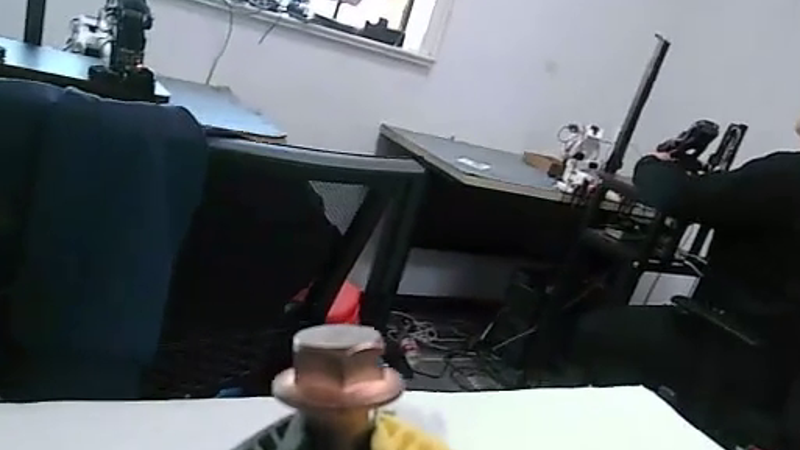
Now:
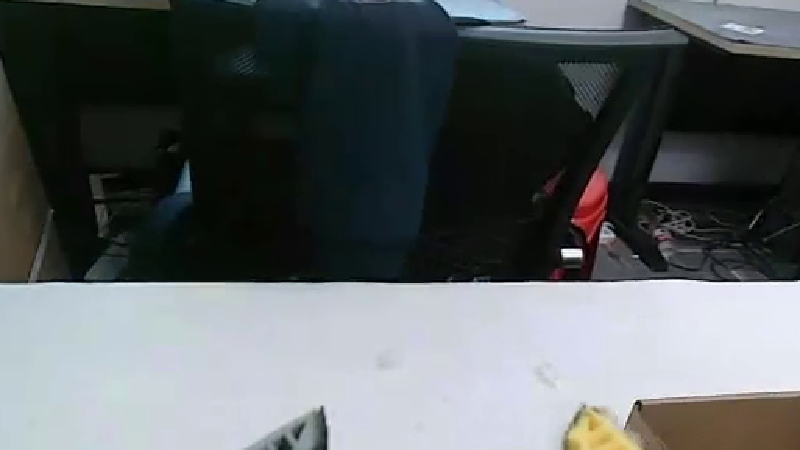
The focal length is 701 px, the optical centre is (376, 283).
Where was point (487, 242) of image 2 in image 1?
[238, 351]
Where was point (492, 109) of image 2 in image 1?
[242, 220]
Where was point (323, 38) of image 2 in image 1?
[57, 132]
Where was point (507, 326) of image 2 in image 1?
hidden
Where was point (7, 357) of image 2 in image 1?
out of view
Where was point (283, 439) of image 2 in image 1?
on the gripper
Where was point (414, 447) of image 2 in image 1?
out of view
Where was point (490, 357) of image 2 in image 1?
out of view
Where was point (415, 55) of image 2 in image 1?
[161, 160]
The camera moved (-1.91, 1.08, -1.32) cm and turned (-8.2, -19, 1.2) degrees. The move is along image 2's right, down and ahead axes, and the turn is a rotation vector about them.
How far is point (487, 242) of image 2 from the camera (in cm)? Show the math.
In image 1: (238, 351)
Lens distortion: small
Without the rotation = (238, 351) rotated by (8.2, 19, -1.2) degrees = (474, 250)
Shift in x = 474 - 487 = -13 px
Pixels from centre = 474 - 376 = 98 px
Depth = (focal length * move right - pixels from centre * move ahead) / shift = (701 * (-1.91) - 98 * (-1.32)) / (-13) = (-1338.91 - (-129.36)) / (-13) = -1209.55 / (-13) = 93.0 cm
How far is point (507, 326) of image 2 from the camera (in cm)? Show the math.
In image 1: hidden, so can't triangulate
Estimated depth: about 55.8 cm
